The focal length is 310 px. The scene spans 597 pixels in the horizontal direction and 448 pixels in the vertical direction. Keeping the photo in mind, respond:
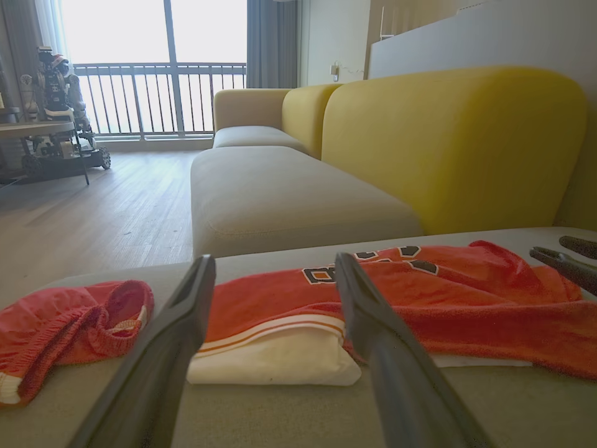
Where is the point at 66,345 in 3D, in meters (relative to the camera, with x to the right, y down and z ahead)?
(-0.217, 0.114, 0.264)

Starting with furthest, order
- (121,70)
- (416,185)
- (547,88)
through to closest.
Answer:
(121,70) → (416,185) → (547,88)

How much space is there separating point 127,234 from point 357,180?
1.076 meters

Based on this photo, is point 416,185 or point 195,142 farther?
point 195,142

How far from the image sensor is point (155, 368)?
2.47 inches

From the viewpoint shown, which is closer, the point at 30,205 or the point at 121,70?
the point at 30,205

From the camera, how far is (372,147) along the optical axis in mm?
1079

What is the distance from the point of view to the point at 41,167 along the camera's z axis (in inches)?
83.55

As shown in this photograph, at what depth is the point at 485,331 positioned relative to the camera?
0.987ft

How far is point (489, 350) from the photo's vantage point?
0.286 meters

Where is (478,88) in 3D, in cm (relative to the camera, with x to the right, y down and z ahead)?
(39.3, -29.9, 68.2)

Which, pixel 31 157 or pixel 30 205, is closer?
pixel 30 205

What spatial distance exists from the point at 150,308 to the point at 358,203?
0.570 m

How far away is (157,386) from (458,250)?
438mm

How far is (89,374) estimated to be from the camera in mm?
259

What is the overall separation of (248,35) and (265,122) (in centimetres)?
117.3

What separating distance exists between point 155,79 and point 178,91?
0.271 metres

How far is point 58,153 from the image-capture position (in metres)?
2.186

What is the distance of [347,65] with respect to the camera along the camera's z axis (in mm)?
1907

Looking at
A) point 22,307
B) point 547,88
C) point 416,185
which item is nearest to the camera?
point 22,307

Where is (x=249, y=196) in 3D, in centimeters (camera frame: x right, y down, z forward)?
(-13.3, -7.2, 79.7)

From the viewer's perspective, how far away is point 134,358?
0.205ft

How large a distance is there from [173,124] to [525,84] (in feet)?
11.028
